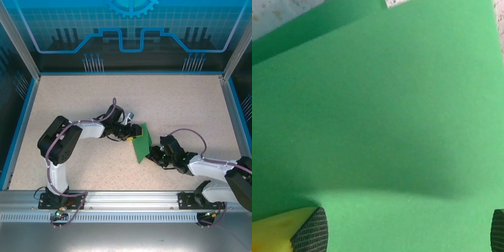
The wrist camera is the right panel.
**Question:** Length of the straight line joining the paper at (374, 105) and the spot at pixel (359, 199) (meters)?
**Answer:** 0.033

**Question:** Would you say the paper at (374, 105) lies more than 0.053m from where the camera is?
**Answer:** yes

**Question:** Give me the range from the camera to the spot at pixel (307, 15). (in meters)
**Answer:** 0.096

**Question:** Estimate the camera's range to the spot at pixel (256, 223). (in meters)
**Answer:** 0.083

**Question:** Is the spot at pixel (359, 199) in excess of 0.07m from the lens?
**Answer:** yes

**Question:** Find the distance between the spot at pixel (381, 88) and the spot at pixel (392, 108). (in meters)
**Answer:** 0.008

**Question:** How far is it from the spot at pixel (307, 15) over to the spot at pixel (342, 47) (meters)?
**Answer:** 0.018

